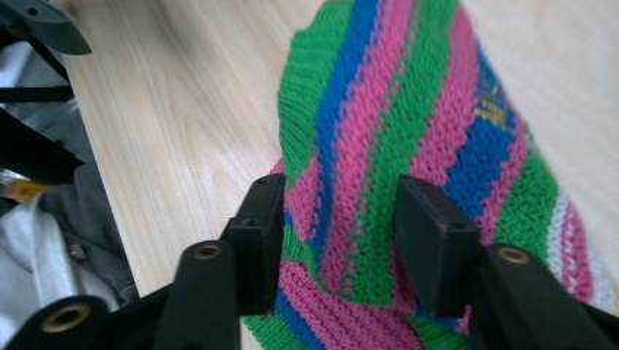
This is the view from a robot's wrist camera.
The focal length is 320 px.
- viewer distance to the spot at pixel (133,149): 197 millimetres.
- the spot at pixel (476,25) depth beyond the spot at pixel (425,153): 46 millimetres.
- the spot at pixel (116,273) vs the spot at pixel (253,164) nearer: The spot at pixel (253,164).
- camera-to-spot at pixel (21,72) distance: 1375 millimetres.
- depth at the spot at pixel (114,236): 301 millimetres.
